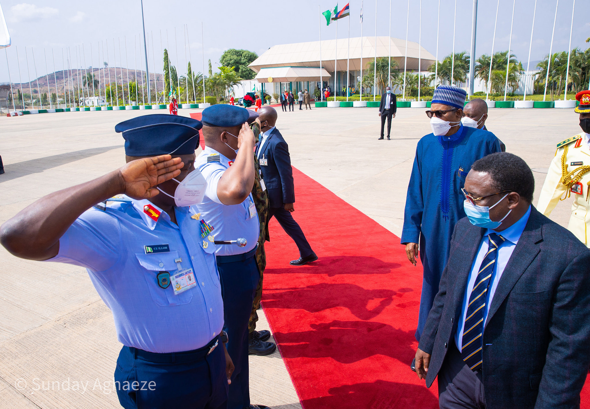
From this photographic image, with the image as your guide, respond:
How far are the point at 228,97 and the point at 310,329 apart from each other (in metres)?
55.9

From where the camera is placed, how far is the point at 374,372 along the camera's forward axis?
10.2 ft

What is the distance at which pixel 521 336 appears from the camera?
166cm

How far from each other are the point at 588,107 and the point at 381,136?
1163 centimetres

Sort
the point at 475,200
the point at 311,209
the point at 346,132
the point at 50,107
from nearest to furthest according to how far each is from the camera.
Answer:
the point at 475,200 → the point at 311,209 → the point at 346,132 → the point at 50,107

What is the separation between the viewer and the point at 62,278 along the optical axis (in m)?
4.65

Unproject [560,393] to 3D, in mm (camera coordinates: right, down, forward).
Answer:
(1039, 740, 1564)

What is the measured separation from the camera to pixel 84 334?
140 inches

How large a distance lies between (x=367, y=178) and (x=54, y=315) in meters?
6.90

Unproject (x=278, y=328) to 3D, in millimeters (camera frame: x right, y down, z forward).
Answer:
(-159, 1174, 3779)

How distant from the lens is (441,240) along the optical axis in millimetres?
3045

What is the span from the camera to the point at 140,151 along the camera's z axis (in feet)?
5.11

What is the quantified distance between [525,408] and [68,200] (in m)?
1.95

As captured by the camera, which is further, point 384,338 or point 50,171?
point 50,171

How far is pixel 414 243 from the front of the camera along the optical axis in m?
3.10

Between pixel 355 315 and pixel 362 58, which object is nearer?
pixel 355 315

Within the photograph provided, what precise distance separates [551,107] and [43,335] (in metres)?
33.1

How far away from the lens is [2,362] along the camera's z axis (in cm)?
315

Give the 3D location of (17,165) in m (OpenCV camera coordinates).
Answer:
(-8.12, -1.15, 11.68)

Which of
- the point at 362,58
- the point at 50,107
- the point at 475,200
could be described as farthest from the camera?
the point at 50,107

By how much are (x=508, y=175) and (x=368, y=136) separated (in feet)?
46.7

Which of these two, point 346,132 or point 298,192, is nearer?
point 298,192

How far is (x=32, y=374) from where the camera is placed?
119 inches
